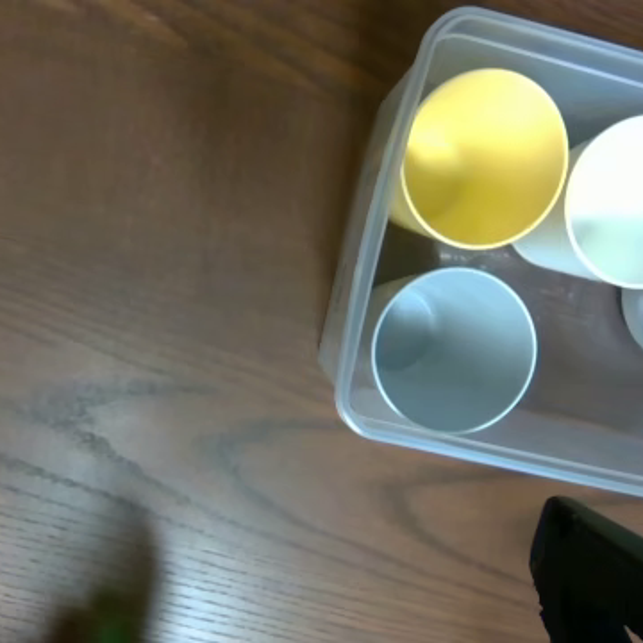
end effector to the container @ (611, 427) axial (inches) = 9.0
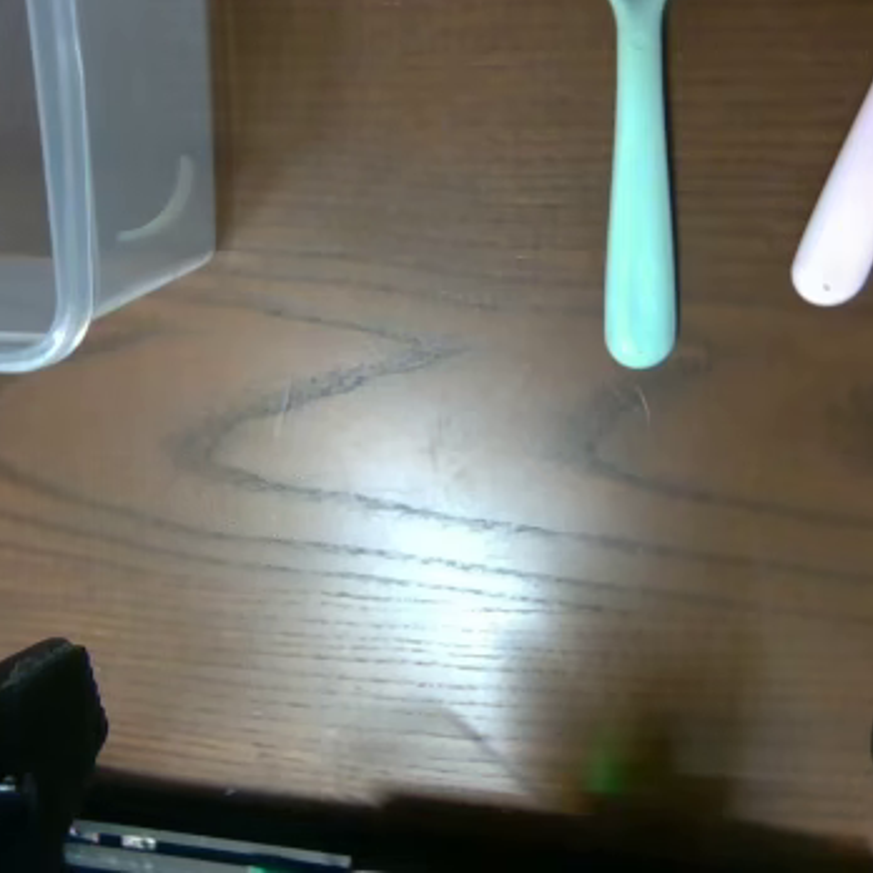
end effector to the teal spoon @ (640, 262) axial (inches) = 6.8
